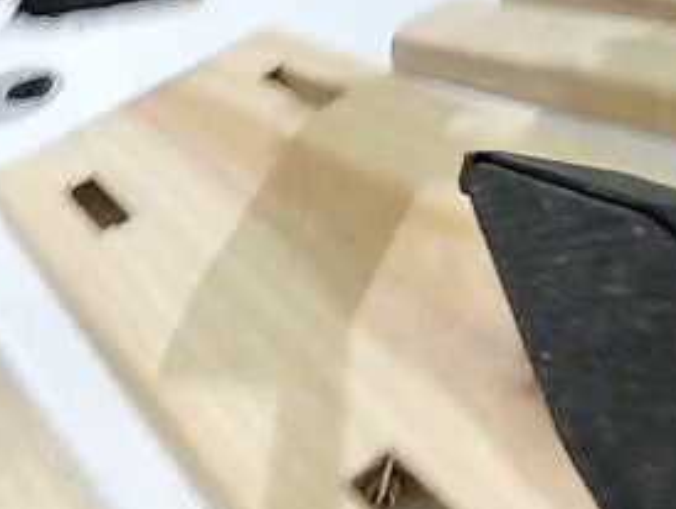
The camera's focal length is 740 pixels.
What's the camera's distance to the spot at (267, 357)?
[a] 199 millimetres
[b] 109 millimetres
a
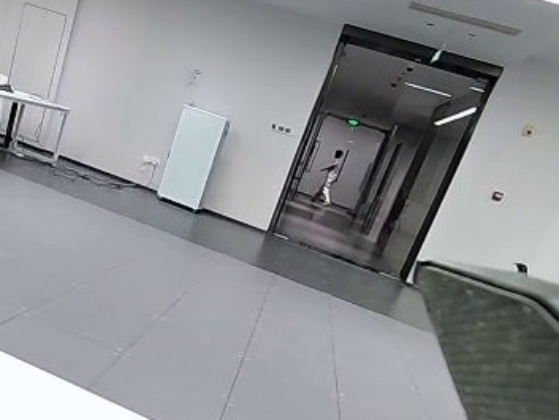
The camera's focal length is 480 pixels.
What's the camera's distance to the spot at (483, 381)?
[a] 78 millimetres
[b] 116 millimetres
a
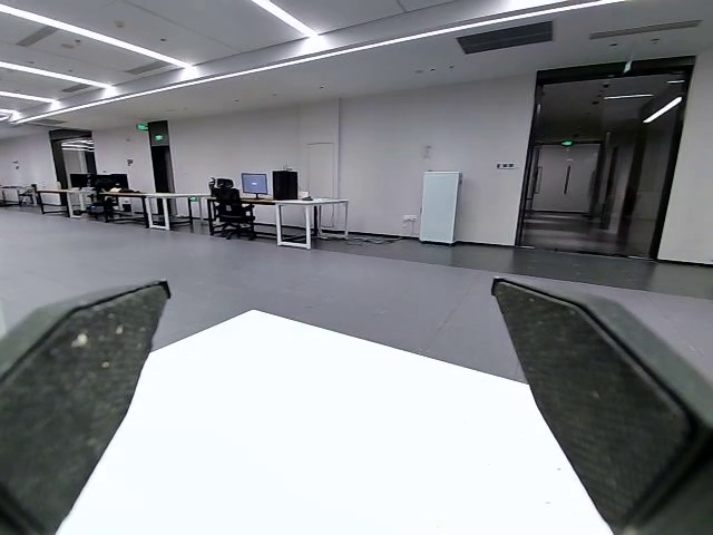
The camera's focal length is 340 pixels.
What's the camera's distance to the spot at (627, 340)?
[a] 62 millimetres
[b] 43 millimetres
a
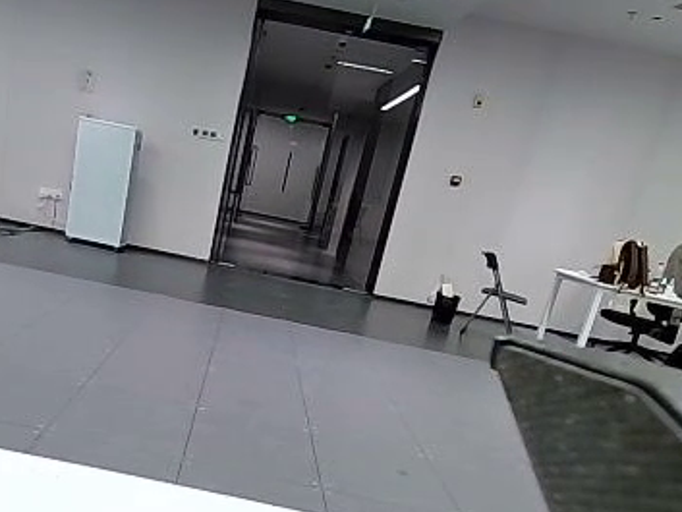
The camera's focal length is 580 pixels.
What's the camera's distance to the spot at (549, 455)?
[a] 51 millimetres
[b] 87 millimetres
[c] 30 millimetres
b
